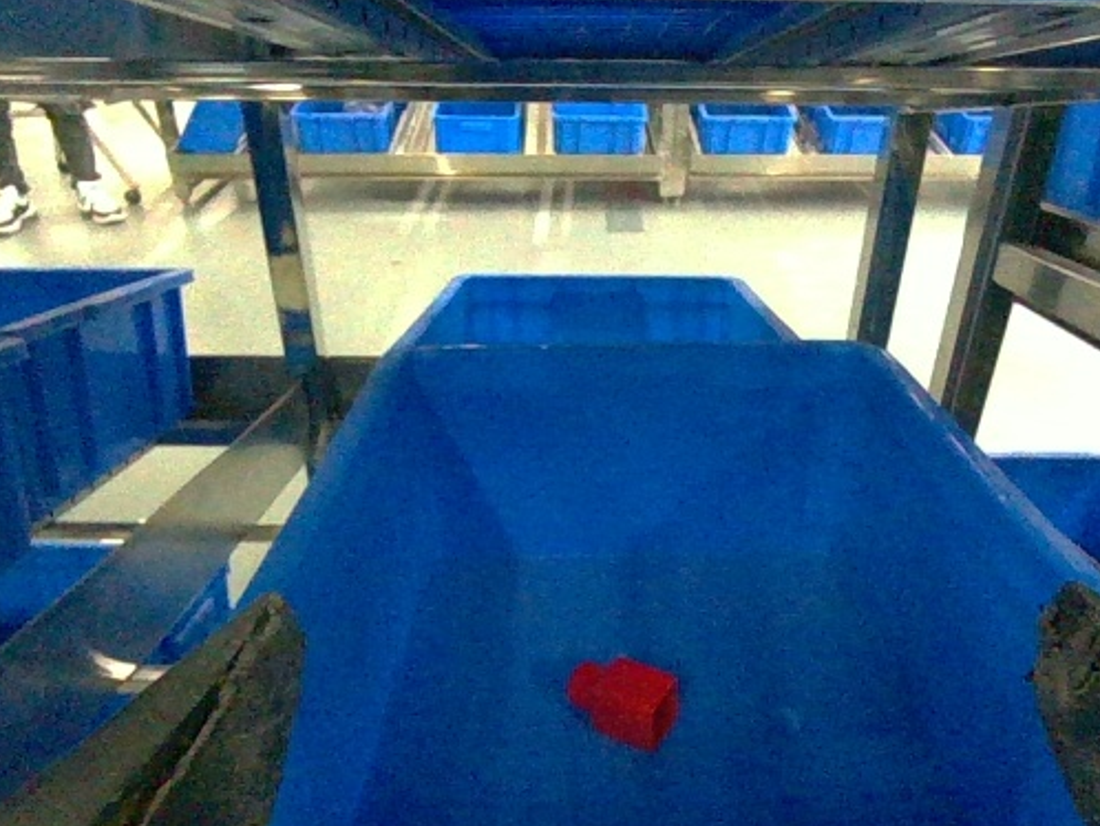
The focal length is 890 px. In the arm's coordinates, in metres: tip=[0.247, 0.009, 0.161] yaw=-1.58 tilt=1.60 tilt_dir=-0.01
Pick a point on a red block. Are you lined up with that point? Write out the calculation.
Red block: pixel (626, 699)
Where the gripper would land if lowered vertically: below the image
Error right in the image ≈ 0.012 m
Error up in the image ≈ 0.288 m
Image right, in the arm's axes = (cos(yaw), sin(yaw)) = (cos(-1.58), sin(-1.58)) = (-0.009, -1.000)
Image up, in the arm's axes = (-sin(yaw), cos(yaw)) = (1.000, -0.009)
Move = error right · image right + error up · image up = 0.012 · (-0.009, -1.000) + 0.288 · (1.000, -0.009) = (0.288, -0.015) m
New position = tip + move = (0.247, 0.009) + (0.288, -0.015) = (0.535, -0.006) m
Distance to move = √(0.288² + (-0.015)²) = 0.288 m
Lined up (within 0.02 m)? 0.288 ≥ 0.02, so no
